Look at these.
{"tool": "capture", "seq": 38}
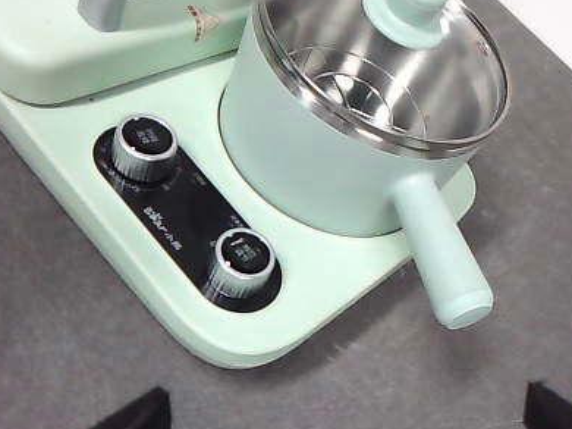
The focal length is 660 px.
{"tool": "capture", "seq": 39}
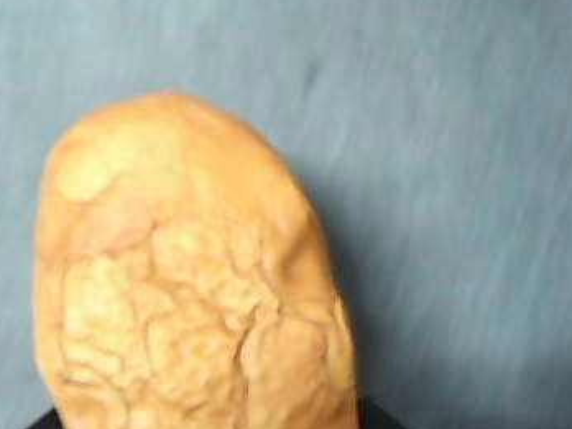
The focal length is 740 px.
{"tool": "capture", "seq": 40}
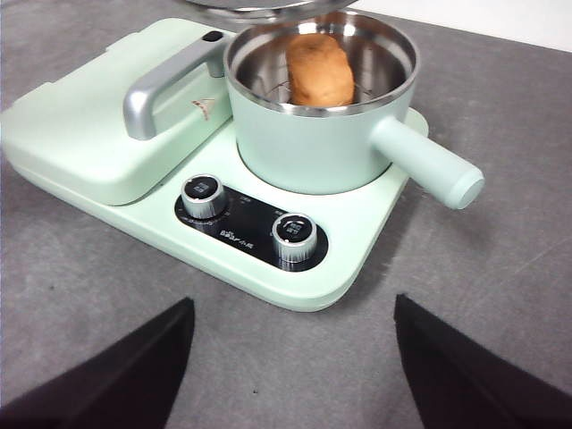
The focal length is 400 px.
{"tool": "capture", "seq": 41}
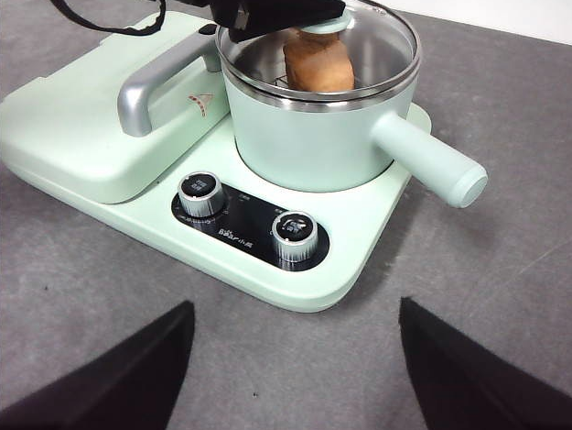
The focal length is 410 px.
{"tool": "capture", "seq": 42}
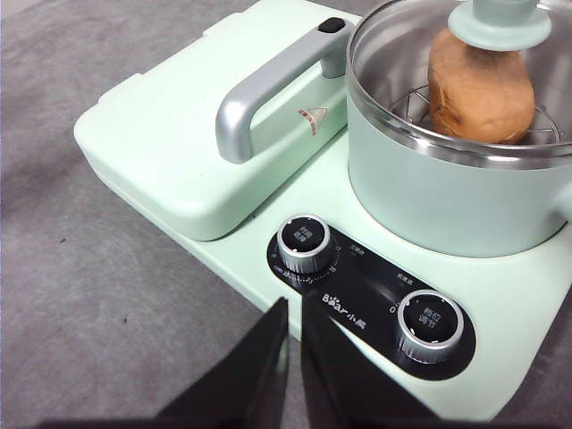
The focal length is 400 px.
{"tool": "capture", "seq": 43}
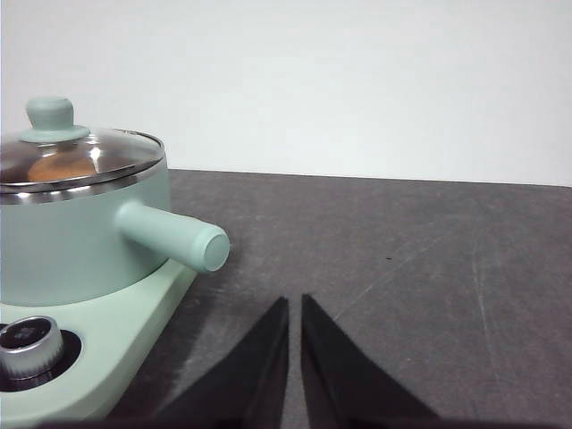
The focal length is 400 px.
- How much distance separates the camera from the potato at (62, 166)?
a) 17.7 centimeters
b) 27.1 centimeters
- b) 27.1 centimeters
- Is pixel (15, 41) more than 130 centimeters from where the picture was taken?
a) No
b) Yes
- a) No
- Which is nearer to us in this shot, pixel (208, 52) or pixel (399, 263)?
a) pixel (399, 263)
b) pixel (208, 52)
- a) pixel (399, 263)
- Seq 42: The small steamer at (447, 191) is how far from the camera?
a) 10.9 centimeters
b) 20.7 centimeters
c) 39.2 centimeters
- b) 20.7 centimeters
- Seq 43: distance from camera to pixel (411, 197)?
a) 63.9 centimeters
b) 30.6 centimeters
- a) 63.9 centimeters
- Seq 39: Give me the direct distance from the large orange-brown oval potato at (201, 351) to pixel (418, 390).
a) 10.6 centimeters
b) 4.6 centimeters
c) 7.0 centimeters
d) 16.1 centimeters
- c) 7.0 centimeters
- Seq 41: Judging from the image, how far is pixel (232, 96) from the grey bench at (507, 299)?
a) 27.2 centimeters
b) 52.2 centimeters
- a) 27.2 centimeters
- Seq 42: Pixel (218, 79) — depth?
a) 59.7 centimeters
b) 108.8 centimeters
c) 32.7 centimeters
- c) 32.7 centimeters
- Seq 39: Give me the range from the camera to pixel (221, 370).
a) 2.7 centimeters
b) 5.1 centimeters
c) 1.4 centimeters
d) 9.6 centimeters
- d) 9.6 centimeters
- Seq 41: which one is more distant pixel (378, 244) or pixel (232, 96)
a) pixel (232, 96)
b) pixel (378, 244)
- b) pixel (378, 244)
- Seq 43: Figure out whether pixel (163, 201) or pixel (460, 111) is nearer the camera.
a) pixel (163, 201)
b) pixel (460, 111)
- a) pixel (163, 201)
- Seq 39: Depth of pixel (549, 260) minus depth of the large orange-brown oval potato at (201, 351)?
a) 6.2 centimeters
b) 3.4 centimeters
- a) 6.2 centimeters
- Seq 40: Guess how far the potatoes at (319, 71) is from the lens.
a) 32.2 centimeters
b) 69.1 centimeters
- a) 32.2 centimeters
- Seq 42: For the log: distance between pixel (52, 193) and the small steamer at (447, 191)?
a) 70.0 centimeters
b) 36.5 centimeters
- b) 36.5 centimeters
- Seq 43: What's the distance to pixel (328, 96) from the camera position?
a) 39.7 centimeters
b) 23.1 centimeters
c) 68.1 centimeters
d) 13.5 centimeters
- c) 68.1 centimeters
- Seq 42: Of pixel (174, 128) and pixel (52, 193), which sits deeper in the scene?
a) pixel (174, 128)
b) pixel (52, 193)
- b) pixel (52, 193)
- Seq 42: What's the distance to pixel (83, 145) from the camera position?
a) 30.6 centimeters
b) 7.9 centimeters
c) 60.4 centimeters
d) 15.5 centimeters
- a) 30.6 centimeters
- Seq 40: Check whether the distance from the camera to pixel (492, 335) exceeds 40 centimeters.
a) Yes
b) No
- b) No
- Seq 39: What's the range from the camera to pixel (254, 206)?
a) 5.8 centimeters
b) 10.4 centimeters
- b) 10.4 centimeters
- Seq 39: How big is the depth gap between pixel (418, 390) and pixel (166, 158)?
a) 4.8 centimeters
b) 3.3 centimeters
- a) 4.8 centimeters
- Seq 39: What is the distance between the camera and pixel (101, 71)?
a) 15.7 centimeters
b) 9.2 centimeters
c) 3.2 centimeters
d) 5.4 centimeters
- a) 15.7 centimeters
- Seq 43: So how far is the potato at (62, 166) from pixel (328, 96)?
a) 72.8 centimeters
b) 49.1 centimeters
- b) 49.1 centimeters
